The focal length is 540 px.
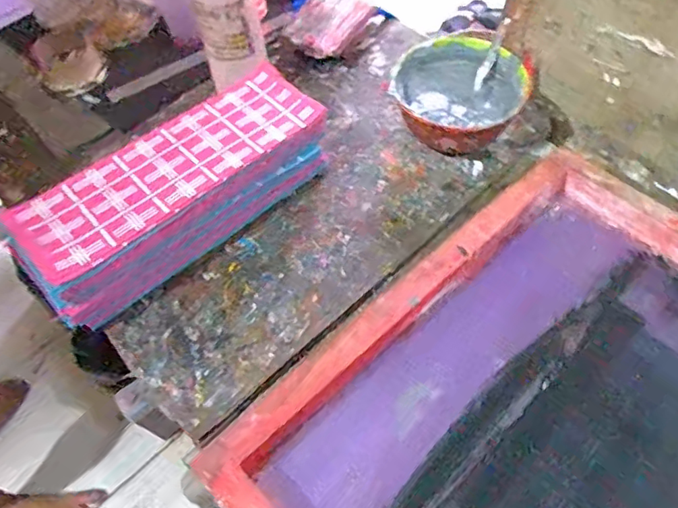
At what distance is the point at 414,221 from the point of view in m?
0.670

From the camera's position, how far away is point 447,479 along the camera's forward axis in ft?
1.592

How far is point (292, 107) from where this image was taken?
65.6cm

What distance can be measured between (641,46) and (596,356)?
0.428m

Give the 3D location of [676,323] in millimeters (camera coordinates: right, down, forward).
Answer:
(370, 76, 578)

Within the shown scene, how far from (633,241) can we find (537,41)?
1.122 feet

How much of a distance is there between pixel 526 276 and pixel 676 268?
17.6cm

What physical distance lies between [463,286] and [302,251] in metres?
0.194

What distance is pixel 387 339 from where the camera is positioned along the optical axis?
518 mm

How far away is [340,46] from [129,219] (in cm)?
42.9

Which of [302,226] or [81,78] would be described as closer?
[302,226]

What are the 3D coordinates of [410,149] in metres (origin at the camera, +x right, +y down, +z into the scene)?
(0.098, -0.143, 0.737)

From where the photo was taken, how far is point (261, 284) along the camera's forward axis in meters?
0.623

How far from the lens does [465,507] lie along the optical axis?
475mm

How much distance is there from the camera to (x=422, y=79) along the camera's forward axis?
0.707 m

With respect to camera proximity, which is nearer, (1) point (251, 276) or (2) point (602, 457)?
(2) point (602, 457)

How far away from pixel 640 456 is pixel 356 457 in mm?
264

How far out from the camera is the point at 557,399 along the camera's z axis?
51.9cm

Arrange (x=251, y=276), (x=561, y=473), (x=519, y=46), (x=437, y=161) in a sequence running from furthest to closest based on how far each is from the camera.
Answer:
(x=519, y=46)
(x=437, y=161)
(x=251, y=276)
(x=561, y=473)

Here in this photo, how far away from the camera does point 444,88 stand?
2.320 ft

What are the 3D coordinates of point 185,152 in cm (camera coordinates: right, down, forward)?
(-17.5, -11.6, 62.5)

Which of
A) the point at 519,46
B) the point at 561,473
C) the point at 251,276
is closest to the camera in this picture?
the point at 561,473

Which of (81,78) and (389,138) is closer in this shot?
(389,138)
